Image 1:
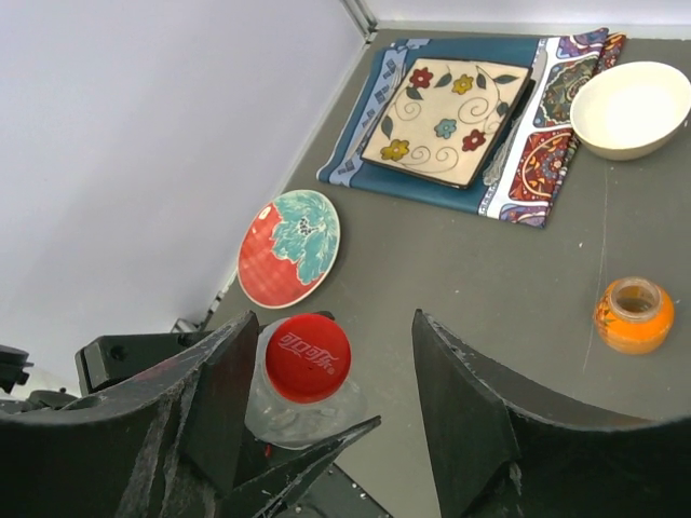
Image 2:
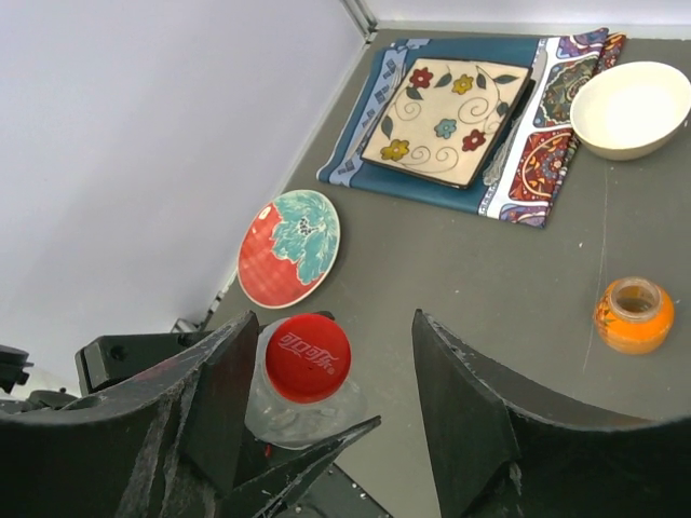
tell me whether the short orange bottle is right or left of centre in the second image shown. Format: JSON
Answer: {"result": "right"}
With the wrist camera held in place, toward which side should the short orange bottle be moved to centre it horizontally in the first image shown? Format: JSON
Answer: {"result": "left"}
